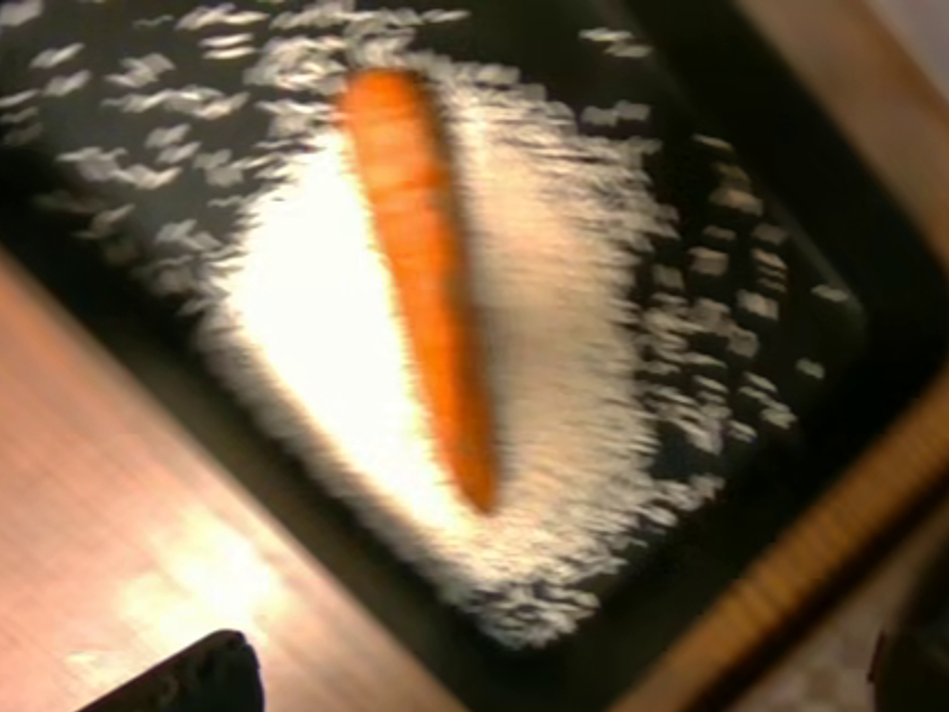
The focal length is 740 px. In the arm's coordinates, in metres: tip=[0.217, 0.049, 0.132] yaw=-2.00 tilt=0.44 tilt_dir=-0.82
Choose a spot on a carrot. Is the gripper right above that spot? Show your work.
Carrot: pixel (394, 136)
Spot straight below the gripper: (484, 499)
Offset right in the picture ≈ -0.026 m
Offset up in the picture ≈ 0.101 m
Picture right, in the arm's axes = (cos(yaw), sin(yaw)) = (cos(-2.00), sin(-2.00)) = (-0.416, -0.909)
Picture up, in the arm's axes = (-sin(yaw), cos(yaw)) = (0.909, -0.416)
Move = offset right × picture right + offset up × picture up = -0.026 × (-0.416, -0.909) + 0.101 × (0.909, -0.416) = (0.103, -0.018) m
New position = tip + move = (0.217, 0.049) + (0.103, -0.018) = (0.320, 0.031) m
Length of the move = √(0.103² + (-0.018)²) = 0.105 m
Lined up (within 0.02 m)? 0.105 ≥ 0.02, so no
